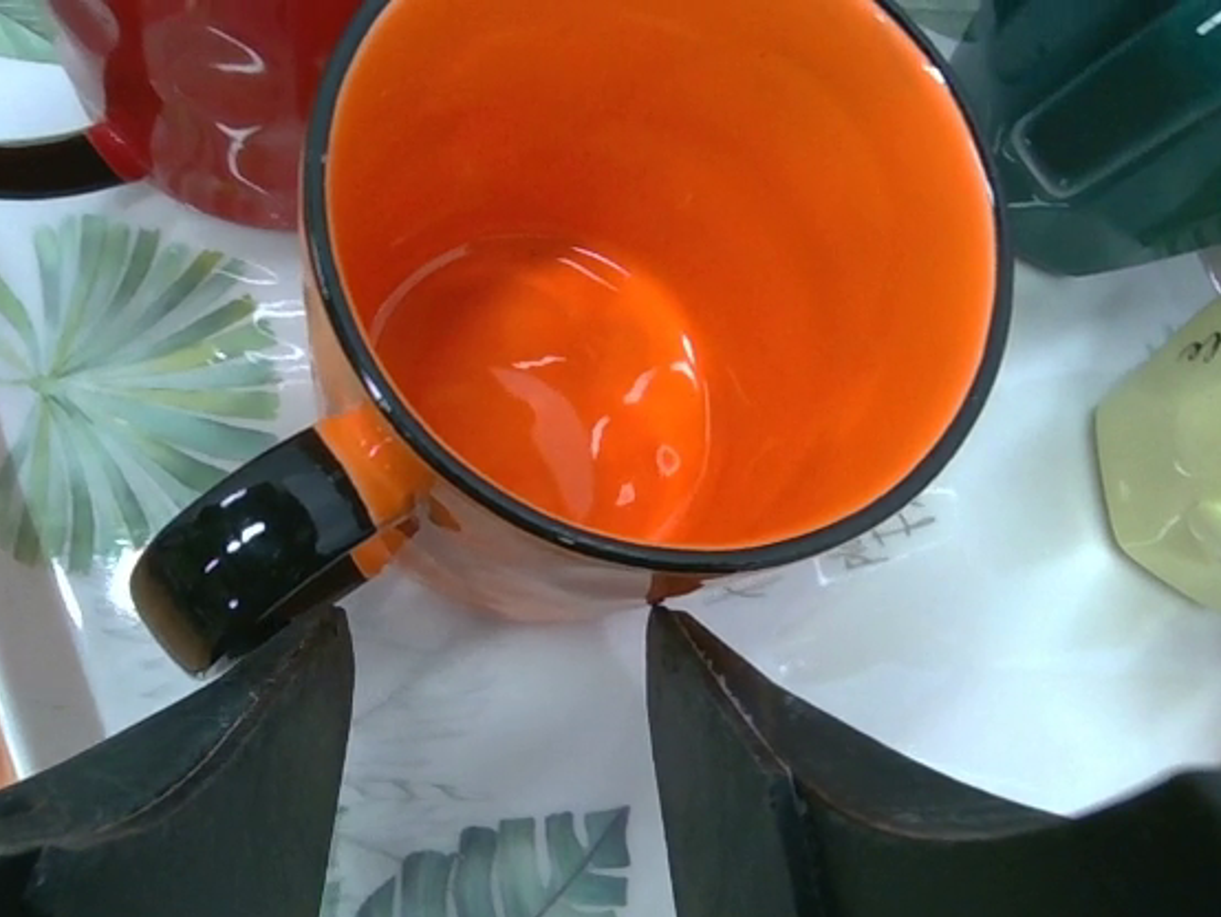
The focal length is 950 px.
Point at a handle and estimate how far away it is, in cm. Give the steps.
Position in the image: (294, 530)
Opposite edges: (234, 474), (324, 605)
Size in pixels = sqrt((324 - 234)^2 + (605 - 474)^2) = 159 px
Physical size ≈ 2.1 cm
Depth = focal length * physical size / size in pixels = 950 * 2.1 / 159 = 12.5 cm
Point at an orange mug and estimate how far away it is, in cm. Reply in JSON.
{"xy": [657, 296], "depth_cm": 18.4}
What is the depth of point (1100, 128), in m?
0.143
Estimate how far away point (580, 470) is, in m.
0.181
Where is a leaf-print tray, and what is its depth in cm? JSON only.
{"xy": [87, 318], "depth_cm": 18.1}
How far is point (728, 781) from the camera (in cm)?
9.3
